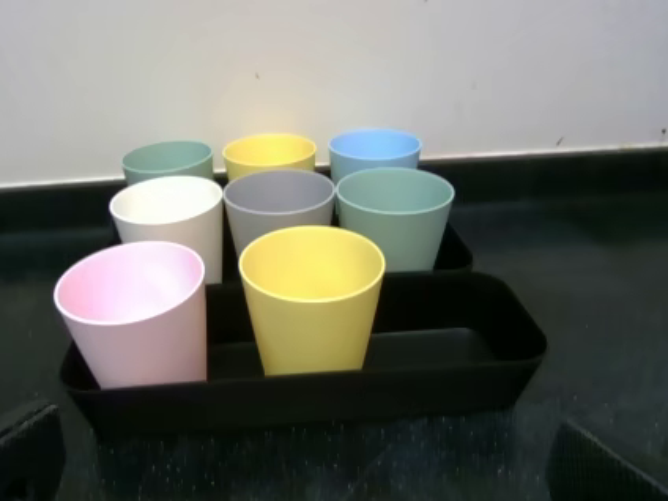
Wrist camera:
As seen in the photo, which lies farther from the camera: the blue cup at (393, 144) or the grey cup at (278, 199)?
The blue cup
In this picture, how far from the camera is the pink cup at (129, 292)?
29.2 cm
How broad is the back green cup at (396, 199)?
6.7 cm
